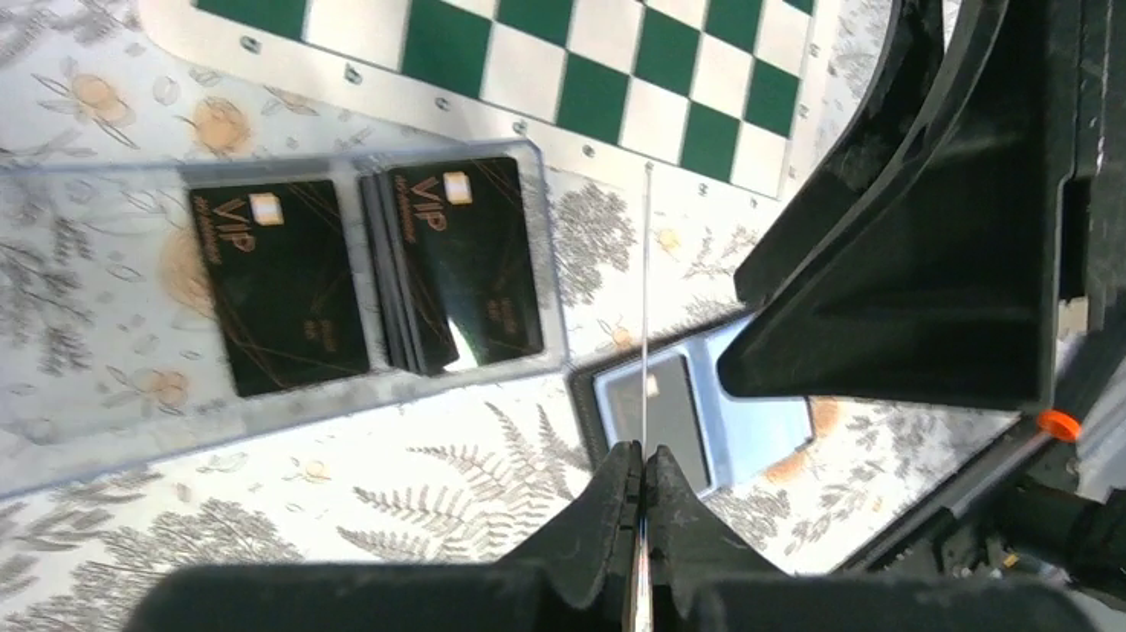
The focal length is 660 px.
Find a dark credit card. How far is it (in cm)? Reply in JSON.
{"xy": [272, 240], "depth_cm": 26.8}
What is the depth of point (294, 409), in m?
0.284
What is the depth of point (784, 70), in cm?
38.8
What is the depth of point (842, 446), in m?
0.463
